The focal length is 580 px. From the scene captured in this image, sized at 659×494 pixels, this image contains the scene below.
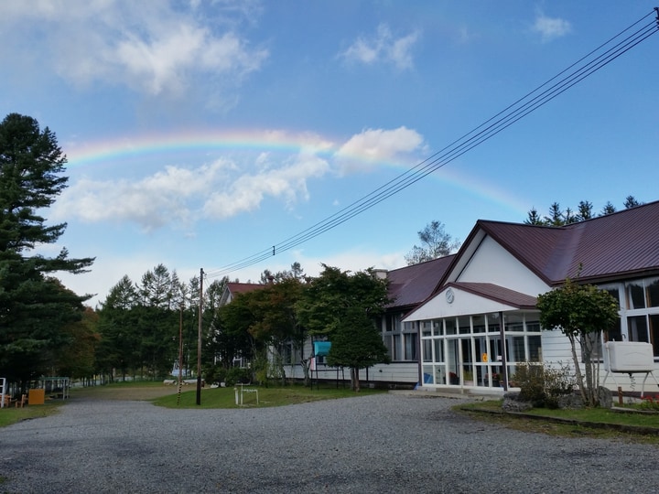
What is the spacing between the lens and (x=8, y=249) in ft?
106

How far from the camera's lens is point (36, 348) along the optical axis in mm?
31047

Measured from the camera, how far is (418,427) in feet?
41.8

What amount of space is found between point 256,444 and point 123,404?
917 inches

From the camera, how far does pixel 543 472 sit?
298 inches

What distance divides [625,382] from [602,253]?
4338 millimetres

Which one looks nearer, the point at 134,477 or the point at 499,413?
the point at 134,477

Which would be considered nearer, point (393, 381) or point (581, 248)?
point (581, 248)

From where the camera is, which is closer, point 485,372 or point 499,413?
point 499,413

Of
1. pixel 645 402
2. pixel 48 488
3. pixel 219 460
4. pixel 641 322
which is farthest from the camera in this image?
pixel 641 322

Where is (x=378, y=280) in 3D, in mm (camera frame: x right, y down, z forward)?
(2308, 1575, 27312)

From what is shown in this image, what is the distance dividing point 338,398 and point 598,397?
11088 millimetres

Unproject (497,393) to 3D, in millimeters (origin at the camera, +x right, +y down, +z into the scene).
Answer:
(5544, 4849, 19125)

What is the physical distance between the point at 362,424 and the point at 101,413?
14557 mm

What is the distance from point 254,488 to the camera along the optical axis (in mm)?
7074

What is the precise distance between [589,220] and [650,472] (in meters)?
16.6

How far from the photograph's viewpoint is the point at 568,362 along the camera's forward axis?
17.6 metres

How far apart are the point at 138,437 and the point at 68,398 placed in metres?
32.3

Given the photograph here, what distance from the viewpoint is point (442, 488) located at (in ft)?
22.4

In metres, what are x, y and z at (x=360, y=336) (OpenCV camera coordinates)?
(1.31, 3.82, 24.81)

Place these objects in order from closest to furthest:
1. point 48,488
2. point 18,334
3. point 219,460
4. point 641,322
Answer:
1. point 48,488
2. point 219,460
3. point 641,322
4. point 18,334

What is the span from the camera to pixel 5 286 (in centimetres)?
3148

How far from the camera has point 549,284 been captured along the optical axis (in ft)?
61.7
